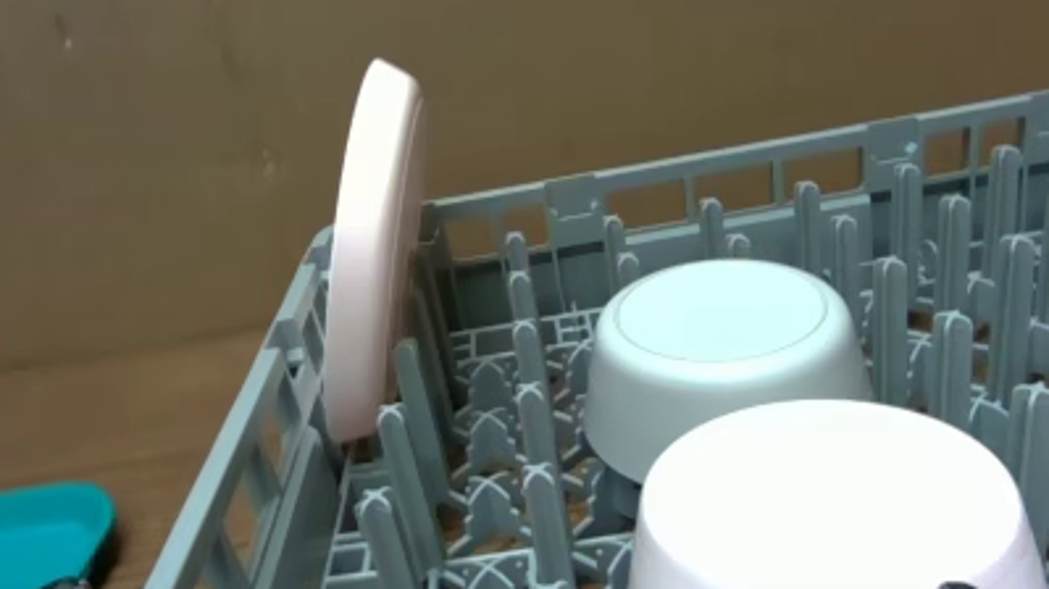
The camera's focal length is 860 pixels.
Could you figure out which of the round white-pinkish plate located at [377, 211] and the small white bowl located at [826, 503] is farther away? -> the round white-pinkish plate
